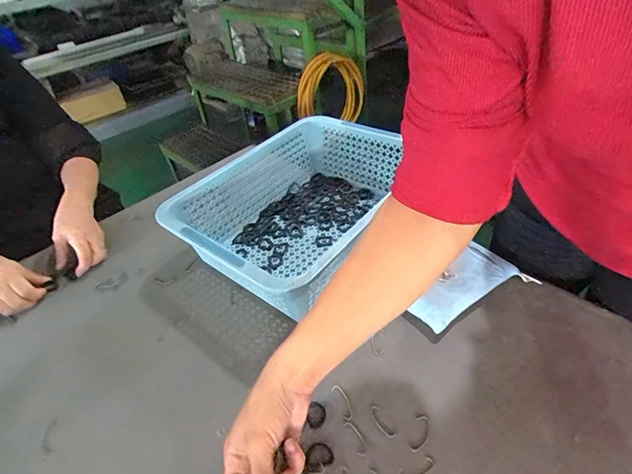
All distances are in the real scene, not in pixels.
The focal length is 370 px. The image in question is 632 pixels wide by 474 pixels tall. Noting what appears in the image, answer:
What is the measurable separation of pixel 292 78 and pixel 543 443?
63.66 inches

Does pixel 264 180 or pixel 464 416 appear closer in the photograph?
pixel 464 416

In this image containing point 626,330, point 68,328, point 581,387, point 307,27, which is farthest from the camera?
point 307,27

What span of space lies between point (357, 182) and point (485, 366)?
426 millimetres

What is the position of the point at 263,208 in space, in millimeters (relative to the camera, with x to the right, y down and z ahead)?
(-103, -55, 720)

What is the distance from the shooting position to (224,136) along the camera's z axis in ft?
7.753

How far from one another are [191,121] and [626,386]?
2279mm

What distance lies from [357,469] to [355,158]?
1.749ft

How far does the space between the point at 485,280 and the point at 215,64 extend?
261.7 cm

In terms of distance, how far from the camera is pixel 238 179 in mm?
667

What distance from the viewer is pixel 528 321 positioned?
0.488m

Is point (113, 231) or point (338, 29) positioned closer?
point (113, 231)

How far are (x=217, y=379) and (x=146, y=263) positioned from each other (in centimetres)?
28.7

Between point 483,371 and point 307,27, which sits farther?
point 307,27

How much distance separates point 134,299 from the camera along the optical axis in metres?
0.582

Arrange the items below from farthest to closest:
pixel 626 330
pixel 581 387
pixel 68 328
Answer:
pixel 68 328 > pixel 626 330 > pixel 581 387

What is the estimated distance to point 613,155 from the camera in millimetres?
241

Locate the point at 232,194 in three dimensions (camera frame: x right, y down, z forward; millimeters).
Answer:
(-149, -77, 666)

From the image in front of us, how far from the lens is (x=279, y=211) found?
72.1cm

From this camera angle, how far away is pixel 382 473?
374mm

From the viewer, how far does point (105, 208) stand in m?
1.004

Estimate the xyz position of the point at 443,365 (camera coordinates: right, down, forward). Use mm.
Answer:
(154, 155, 453)

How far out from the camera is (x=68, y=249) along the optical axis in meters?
0.654
